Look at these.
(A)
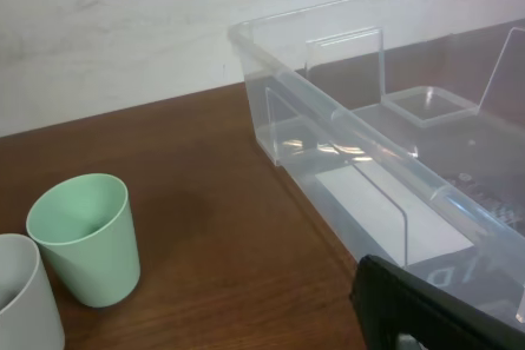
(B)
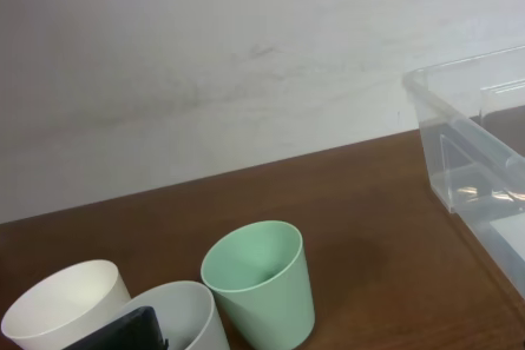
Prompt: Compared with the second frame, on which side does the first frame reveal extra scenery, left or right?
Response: Right.

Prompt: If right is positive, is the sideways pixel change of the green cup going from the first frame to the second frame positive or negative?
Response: Positive.

